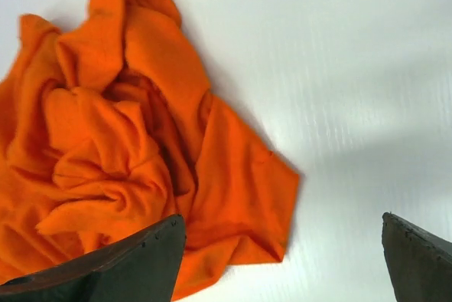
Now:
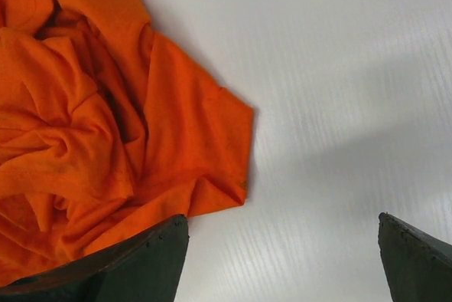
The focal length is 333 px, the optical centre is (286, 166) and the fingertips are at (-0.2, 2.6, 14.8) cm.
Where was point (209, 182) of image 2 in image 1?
[251, 239]
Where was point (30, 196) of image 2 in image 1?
[82, 233]
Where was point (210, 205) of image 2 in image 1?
[250, 258]
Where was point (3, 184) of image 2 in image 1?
[60, 221]
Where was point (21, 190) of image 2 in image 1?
[75, 228]
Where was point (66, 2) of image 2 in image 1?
[135, 65]
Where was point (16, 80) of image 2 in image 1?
[86, 136]
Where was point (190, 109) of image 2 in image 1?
[239, 170]
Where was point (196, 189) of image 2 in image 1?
[239, 245]
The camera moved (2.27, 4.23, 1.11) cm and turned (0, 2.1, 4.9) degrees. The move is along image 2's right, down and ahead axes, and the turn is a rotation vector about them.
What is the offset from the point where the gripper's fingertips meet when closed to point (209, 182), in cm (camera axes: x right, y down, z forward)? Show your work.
Match in image 1: (251, 239)
Lens distortion: small
Without the rotation = (251, 239) rotated by (0, -2.1, -4.9) degrees = (245, 243)
Shift in y = 243 - 182 = 61 px
Pixels from centre = 243 - 166 = 77 px
Depth = (focal length * move down - pixels from centre * move ahead) / shift = (333 * 4.23 - 77 * 1.11) / 61 = (1408.59 - 85.47) / 61 = 1323.12 / 61 = 21.7 cm
Right of the camera = (x - centre x) * depth / focal length = (209 - 286) * 21.7 / 333 = -5.0 cm
Down from the camera = (y - centre y) * depth / focal length = (182 - 166) * 21.7 / 333 = 1.0 cm
From the fingertips = (right, down, depth) - fingertips = (-5.0, 1.0, 21.7) - (-0.2, 2.6, 14.8) = (-4.8, -1.6, 6.9) cm
Would the fingertips close on that exact spot? no
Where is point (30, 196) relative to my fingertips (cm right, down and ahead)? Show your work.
Match in image 1: (82, 233)
Lens distortion: small
Without the rotation = (82, 233) rotated by (0, -2.1, -4.9) degrees = (72, 253)
Shift in y = 253 - 196 = 57 px
Pixels from centre = 253 - 166 = 87 px
Depth = (focal length * move down - pixels from centre * move ahead) / shift = (333 * 4.23 - 87 * 1.11) / 57 = (1408.59 - 96.57) / 57 = 1312.02 / 57 = 23.0 cm
Right of the camera ≈ -17.9 cm
Down from the camera ≈ 2.1 cm
From the fingertips = (right, down, depth) - fingertips = (-17.9, 2.1, 23.0) - (-0.2, 2.6, 14.8) = (-17.7, -0.5, 8.2) cm
Would the fingertips close on that exact spot? no
